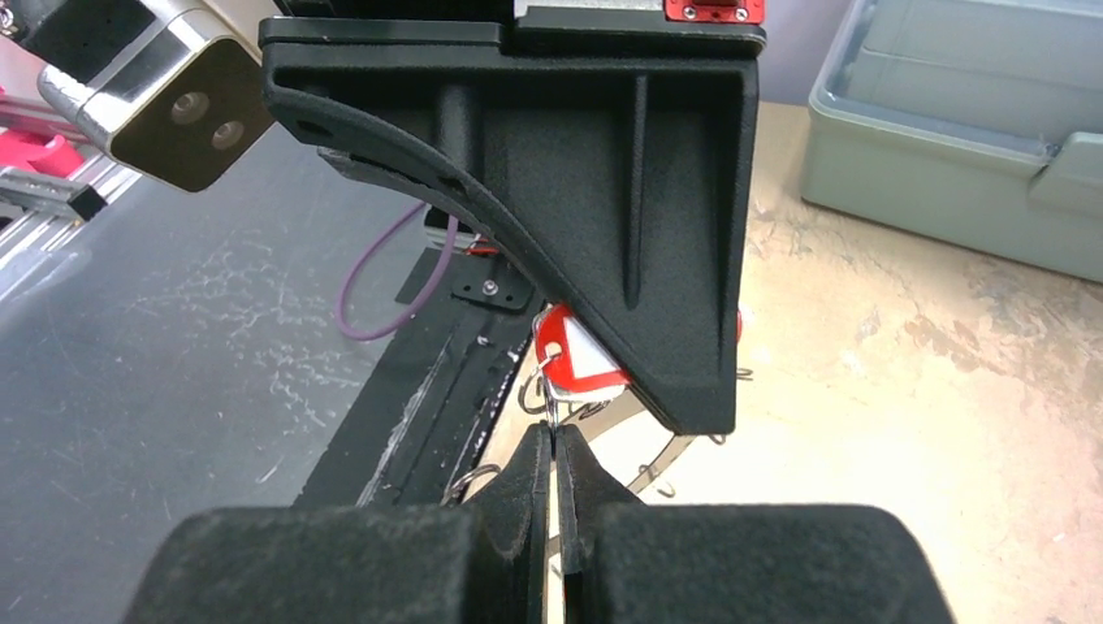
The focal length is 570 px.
[request] gripper aperture needed for the red tag located at (x=584, y=371)?
[reply] 14 mm or so.
[request] What's your best estimate of how long the red tag located at (x=584, y=371) is?
[reply] 20 mm end to end.
[request] Estimate the distance between the camera and the red tag located at (x=584, y=371).
[reply] Roughly 130 mm.
